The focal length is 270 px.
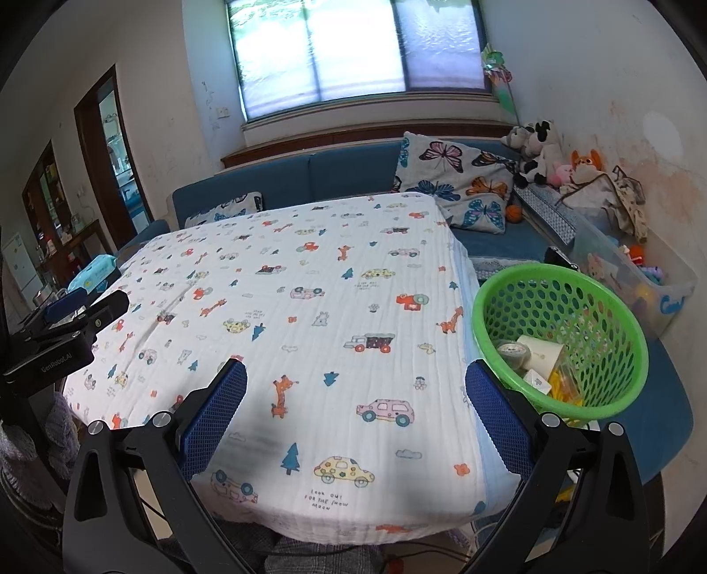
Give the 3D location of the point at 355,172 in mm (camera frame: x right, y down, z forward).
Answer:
(-2, -581, 1334)

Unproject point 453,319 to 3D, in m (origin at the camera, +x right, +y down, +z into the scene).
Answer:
(0.117, 0.041, 0.313)

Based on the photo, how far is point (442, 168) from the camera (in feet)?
3.764

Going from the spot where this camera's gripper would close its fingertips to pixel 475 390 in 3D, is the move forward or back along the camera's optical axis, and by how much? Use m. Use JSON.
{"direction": "back", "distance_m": 0.030}

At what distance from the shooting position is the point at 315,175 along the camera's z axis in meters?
1.375

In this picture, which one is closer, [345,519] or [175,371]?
[345,519]

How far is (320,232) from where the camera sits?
1.847 ft

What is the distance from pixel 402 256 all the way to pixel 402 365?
0.708 feet

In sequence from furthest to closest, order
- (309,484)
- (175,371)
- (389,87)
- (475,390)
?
(389,87), (175,371), (309,484), (475,390)

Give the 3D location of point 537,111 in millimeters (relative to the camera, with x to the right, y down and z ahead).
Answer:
(993, -946, 1014)

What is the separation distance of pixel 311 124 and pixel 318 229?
1700mm

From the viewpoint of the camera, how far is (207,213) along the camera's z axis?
142.2 centimetres

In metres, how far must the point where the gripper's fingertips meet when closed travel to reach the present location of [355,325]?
0.203

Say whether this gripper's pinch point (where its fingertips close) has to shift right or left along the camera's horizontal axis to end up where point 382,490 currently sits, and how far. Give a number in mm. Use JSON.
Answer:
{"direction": "right", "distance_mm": 20}

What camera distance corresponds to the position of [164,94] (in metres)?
1.193

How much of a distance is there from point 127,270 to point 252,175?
99.0 centimetres

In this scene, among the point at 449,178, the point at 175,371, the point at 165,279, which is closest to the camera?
the point at 175,371

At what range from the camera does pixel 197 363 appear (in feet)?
1.014

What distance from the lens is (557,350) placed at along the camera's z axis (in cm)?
33.4

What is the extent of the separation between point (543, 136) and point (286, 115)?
179.4 centimetres

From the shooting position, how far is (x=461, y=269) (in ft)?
1.288

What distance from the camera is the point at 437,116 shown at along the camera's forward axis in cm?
168.1

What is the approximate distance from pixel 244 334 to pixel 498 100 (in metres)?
2.236

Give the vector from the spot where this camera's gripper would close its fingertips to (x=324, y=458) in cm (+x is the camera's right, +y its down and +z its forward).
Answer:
(-2.9, 11.5, 7.3)

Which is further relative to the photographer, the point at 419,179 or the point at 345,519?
the point at 419,179

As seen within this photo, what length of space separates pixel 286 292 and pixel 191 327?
16.8 centimetres

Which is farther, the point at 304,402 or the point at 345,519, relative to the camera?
the point at 304,402
